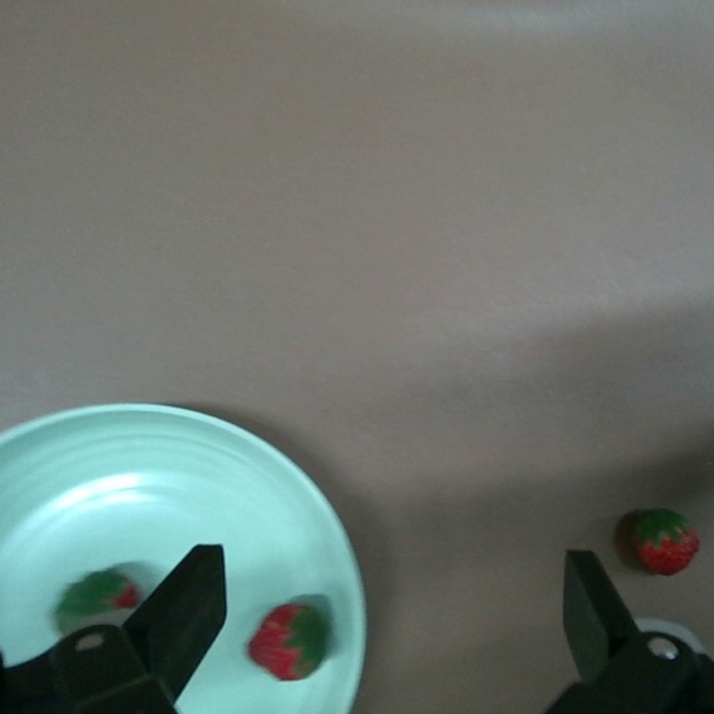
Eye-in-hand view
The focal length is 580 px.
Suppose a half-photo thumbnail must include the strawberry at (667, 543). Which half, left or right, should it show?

right

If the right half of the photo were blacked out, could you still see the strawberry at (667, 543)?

no

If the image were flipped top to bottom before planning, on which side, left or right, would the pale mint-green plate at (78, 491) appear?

left

